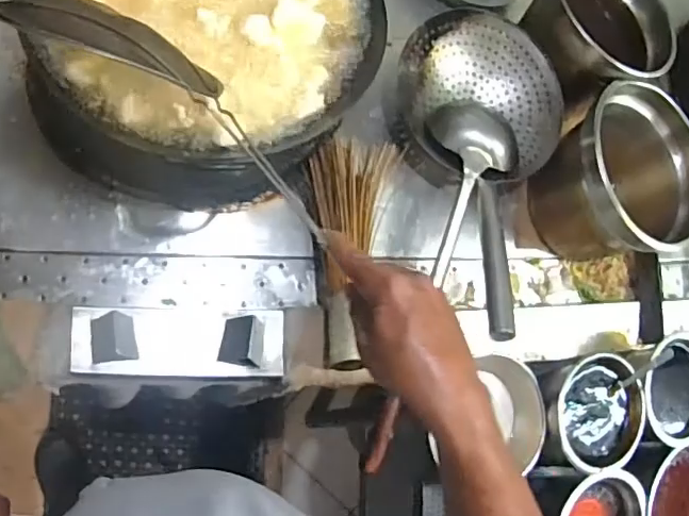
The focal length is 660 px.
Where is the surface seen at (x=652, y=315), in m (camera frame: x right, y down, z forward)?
(0.493, 0.094, 0.943)

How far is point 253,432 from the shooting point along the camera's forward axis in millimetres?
1418

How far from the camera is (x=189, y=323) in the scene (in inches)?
29.76

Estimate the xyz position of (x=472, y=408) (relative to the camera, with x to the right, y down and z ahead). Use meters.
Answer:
(0.091, 0.101, 0.435)

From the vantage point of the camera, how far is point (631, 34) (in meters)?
0.954

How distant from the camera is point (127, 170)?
2.624 feet

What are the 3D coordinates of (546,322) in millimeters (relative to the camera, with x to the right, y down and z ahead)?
(313, 99, 965)

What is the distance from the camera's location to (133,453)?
1.324 m

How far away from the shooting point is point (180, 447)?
53.71 inches

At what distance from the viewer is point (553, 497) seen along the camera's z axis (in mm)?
797

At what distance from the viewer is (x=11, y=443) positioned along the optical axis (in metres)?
1.251

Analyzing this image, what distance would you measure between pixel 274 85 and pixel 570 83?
17.83 inches

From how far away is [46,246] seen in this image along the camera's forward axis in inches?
29.62
